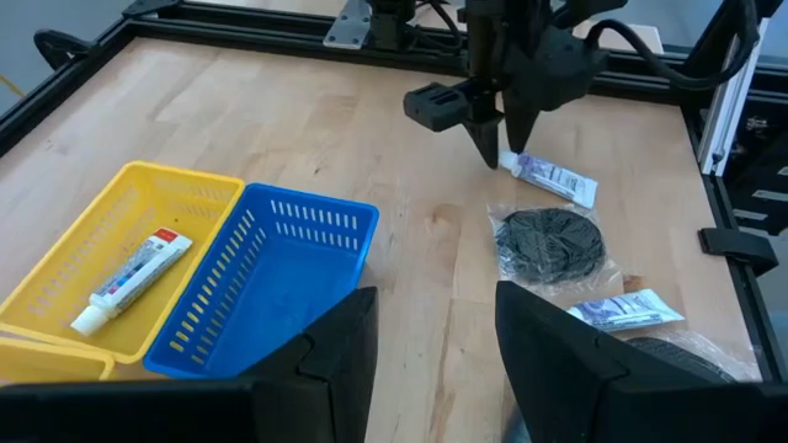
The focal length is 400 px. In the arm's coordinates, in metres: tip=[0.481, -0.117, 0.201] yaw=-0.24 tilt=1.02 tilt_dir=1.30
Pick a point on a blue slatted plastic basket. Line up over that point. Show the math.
Blue slatted plastic basket: at (277, 272)
Going straight down, the gripper lands at: (400, 437)
Offset right in the image ≈ -0.102 m
Offset up in the image ≈ 0.123 m
Image right, in the arm's axes = (cos(yaw), sin(yaw)) = (cos(-0.24), sin(-0.24)) = (0.971, -0.238)
Image up, in the arm's axes = (-sin(yaw), cos(yaw)) = (0.238, 0.971)
Move = offset right × image right + offset up × image up = -0.102 × (0.971, -0.238) + 0.123 × (0.238, 0.971) = (-0.070, 0.144) m
New position = tip + move = (0.481, -0.117) + (-0.070, 0.144) = (0.411, 0.027) m
Distance to move = √((-0.070)² + 0.144²) = 0.160 m
Lined up already (within 0.02 m)? 0.160 ≥ 0.02, so no
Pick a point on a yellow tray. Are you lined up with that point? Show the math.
Yellow tray: at (156, 196)
Going straight down, the gripper lands at: (400, 437)
Offset right in the image ≈ -0.217 m
Offset up in the image ≈ 0.187 m
Image right, in the arm's axes = (cos(yaw), sin(yaw)) = (cos(-0.24), sin(-0.24)) = (0.971, -0.238)
Image up, in the arm's axes = (-sin(yaw), cos(yaw)) = (0.238, 0.971)
Move = offset right × image right + offset up × image up = -0.217 × (0.971, -0.238) + 0.187 × (0.238, 0.971) = (-0.166, 0.233) m
New position = tip + move = (0.481, -0.117) + (-0.166, 0.233) = (0.315, 0.116) m
Distance to move = √((-0.166)² + 0.233²) = 0.286 m
Lined up (within 0.02 m)? 0.286 ≥ 0.02, so no
